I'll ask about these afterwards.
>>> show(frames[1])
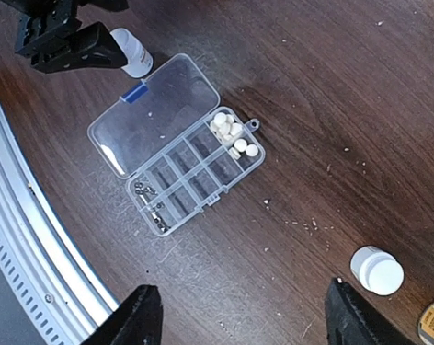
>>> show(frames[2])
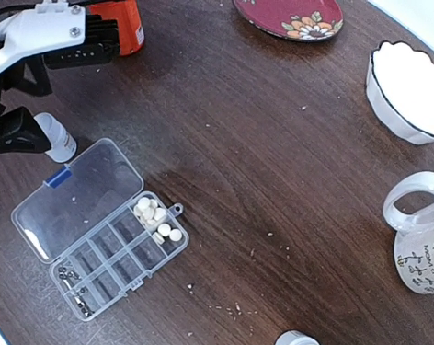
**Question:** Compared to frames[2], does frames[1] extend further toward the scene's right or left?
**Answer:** left

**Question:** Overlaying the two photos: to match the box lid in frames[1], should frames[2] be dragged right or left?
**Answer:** right

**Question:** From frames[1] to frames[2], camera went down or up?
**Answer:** up

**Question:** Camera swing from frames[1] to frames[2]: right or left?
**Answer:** right

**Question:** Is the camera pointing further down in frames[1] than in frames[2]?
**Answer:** yes

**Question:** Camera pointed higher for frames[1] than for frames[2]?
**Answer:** no

